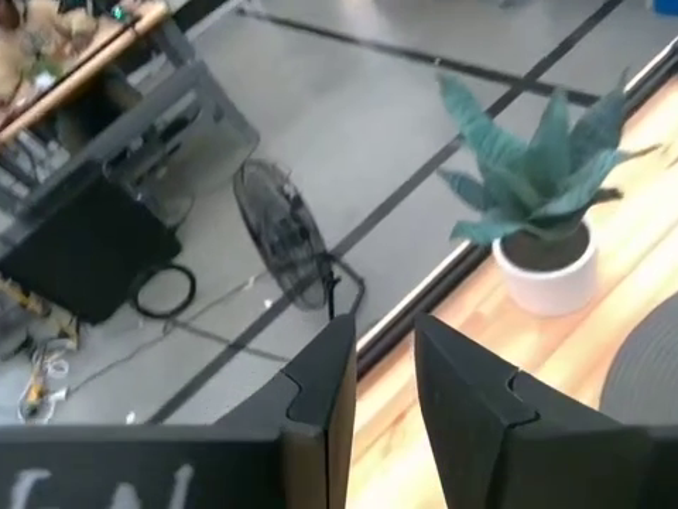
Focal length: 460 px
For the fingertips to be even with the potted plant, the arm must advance twenty-five centimetres.
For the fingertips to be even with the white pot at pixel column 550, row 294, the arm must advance thirty centimetres.
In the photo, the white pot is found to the right of the gripper.
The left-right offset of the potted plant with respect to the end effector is fourteen centimetres to the right.
